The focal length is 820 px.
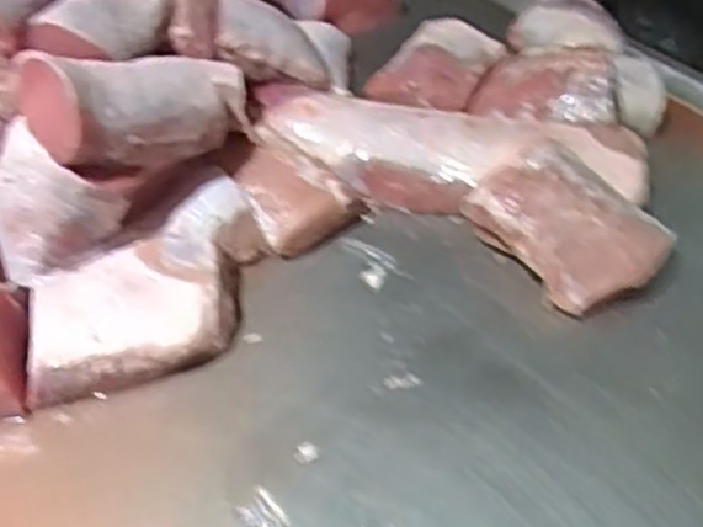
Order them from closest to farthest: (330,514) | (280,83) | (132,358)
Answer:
(330,514), (132,358), (280,83)

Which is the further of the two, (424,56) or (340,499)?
(424,56)

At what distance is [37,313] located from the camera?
2.492ft

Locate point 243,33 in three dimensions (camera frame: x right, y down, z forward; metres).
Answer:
(-0.121, -0.257, 0.920)

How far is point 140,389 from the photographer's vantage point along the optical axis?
768mm

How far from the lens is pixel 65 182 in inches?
29.12

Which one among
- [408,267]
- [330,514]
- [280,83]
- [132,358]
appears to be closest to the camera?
[330,514]

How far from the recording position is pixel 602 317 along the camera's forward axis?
0.785m

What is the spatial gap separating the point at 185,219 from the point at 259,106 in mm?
185

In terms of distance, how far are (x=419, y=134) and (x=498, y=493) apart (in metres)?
0.413

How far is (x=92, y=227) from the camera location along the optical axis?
776 millimetres

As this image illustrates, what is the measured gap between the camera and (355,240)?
2.903ft

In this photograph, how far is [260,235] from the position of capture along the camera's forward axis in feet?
2.814

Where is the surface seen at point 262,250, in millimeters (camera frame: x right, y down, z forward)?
(-93, -14, 871)

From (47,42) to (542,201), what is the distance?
1.623ft

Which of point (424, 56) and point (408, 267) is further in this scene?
point (424, 56)

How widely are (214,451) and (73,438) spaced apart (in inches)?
5.54

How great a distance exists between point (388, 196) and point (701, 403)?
38.2 centimetres

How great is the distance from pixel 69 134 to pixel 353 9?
0.582m

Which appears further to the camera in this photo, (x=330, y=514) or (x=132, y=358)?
(x=132, y=358)

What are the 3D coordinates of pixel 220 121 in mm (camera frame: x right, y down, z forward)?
(-135, -148, 857)

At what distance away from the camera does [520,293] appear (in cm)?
80.7

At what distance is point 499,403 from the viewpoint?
73.6cm
